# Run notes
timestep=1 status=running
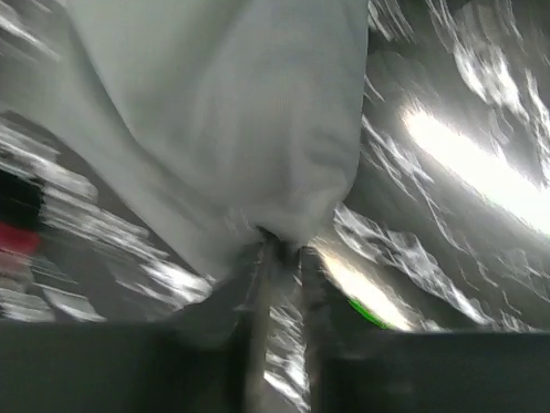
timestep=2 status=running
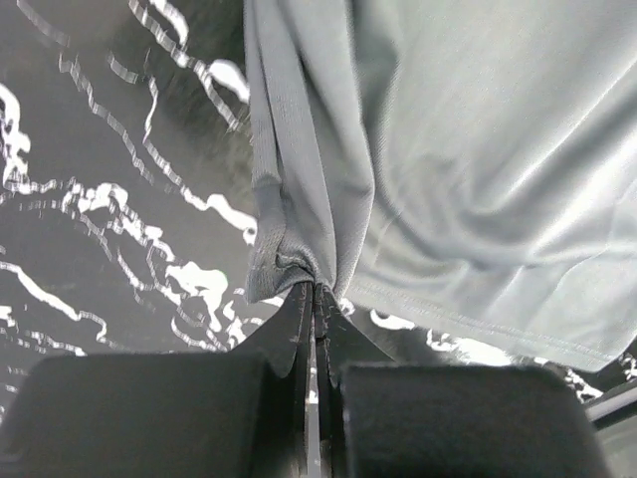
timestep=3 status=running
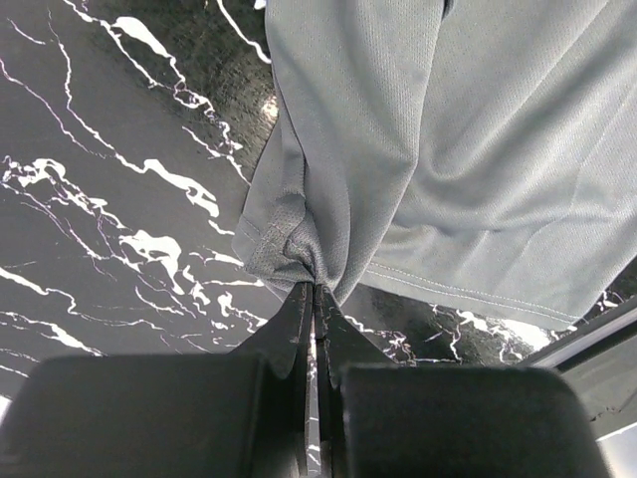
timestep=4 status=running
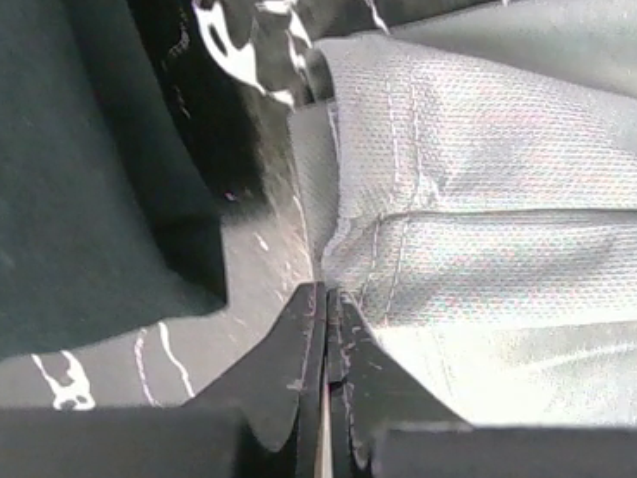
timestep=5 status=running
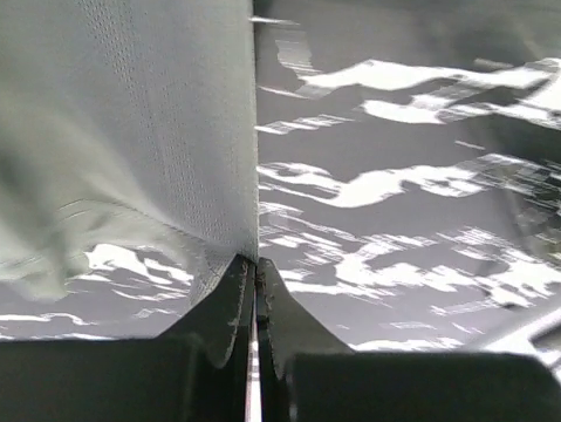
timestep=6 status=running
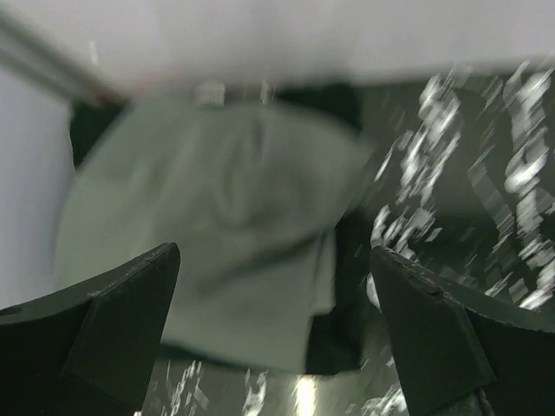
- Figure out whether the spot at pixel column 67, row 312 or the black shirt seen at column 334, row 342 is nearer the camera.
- The spot at pixel column 67, row 312
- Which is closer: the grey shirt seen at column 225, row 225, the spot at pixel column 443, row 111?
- The grey shirt seen at column 225, row 225
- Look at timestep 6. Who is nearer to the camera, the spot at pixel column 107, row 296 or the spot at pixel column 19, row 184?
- The spot at pixel column 107, row 296
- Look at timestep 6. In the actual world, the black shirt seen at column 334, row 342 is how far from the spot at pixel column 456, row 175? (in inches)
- Roughly 6.8 inches
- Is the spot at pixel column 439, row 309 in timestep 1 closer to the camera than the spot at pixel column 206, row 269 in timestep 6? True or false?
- False
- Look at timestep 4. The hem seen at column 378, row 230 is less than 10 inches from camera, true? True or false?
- True
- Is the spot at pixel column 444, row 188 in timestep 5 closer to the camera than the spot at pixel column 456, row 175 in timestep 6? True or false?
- True
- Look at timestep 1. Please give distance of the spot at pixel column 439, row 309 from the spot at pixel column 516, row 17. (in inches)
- Roughly 9.8 inches
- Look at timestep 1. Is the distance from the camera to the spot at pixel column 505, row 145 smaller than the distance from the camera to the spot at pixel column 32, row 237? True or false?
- True
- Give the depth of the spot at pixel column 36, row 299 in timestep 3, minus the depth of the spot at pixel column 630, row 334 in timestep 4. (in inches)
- 3.1 inches
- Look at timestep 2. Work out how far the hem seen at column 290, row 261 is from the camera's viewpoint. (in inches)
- Roughly 5.9 inches
